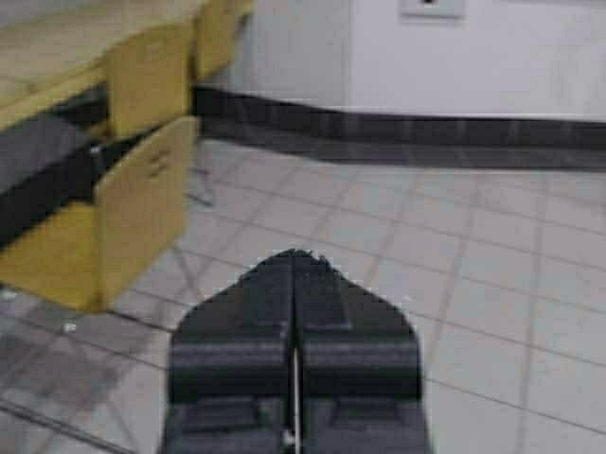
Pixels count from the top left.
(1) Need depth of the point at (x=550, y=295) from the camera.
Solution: 2.17 m
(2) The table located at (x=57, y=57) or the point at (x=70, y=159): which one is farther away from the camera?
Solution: the point at (x=70, y=159)
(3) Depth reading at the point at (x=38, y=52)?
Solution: 2.05 m
